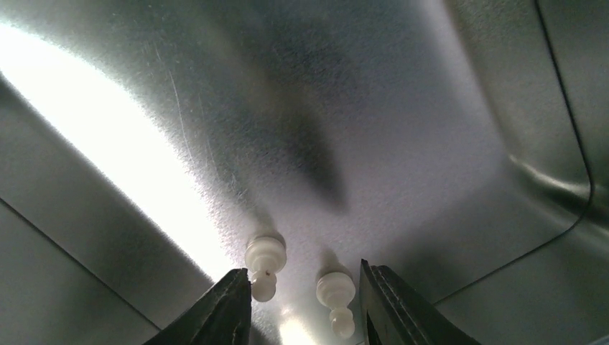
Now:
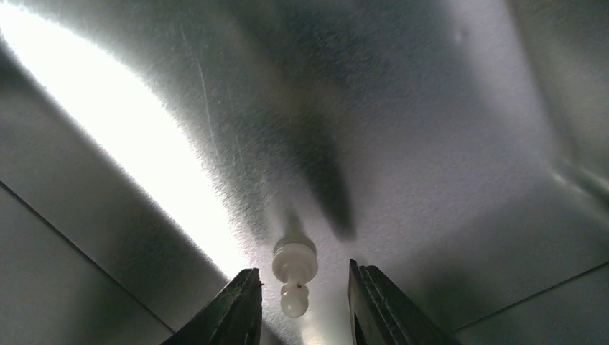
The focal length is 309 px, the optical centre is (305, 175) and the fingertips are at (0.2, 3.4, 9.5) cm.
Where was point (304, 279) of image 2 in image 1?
[273, 268]
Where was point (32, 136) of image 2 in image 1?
[17, 144]
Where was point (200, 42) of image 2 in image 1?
[172, 57]
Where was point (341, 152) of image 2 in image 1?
[305, 152]
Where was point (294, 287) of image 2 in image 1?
[262, 274]
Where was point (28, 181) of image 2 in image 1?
[14, 186]
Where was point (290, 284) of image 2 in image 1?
[259, 273]
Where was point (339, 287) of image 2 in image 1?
[307, 276]
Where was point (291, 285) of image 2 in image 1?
[260, 273]
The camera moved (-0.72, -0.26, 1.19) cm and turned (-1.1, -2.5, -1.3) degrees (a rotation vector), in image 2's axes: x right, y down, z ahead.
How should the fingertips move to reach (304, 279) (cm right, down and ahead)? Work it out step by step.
Same point in image 1: (273, 268)
Lens distortion: small
With the camera's turn undone = (273, 268) rotated by (1.1, 2.5, 1.3) degrees = (285, 261)
Parallax in x = 285 − 304 = -19 px
Pixels from centre = 285 − 305 = -20 px
Depth = (focal length × move right − pixels from centre × move ahead) / parallax = (309 × (-0.72) − (-20) × 1.19) / (-19) = (-222.48 − (-23.8)) / (-19) = -198.68 / (-19) = 10.5 cm
Right of the camera = (x − centre x) × depth / focal length = (304 − 305) × 10.5 / 309 = 0.0 cm
Down from the camera = (y − centre y) × depth / focal length = (279 − 175) × 10.5 / 309 = 3.5 cm
Offset = (right, down, depth) − fingertips = (0.0, 3.5, 10.5) − (0.2, 3.4, 9.5) = (-0.2, 0.1, 1.0) cm
Would the fingertips close on that exact spot? maybe
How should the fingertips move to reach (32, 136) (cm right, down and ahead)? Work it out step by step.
Same point in image 1: (17, 144)
Lens distortion: small
With the camera's turn undone = (17, 144) rotated by (1.1, 2.5, 1.3) degrees = (41, 133)
Parallax in x = 41 − 32 = 9 px, too small to triangulate
Depth by eye ≈ 9.4 cm
Right of the camera = (x − centre x) × depth / focal length = (32 − 305) × 9.4 / 309 = -8.3 cm
Down from the camera = (y − centre y) × depth / focal length = (136 − 175) × 9.4 / 309 = -1.2 cm
Offset = (right, down, depth) − fingertips = (-8.3, -1.2, 9.4) − (0.2, 3.4, 9.5) = (-8.5, -4.6, -0.1) cm
Would the fingertips close on that exact spot? no
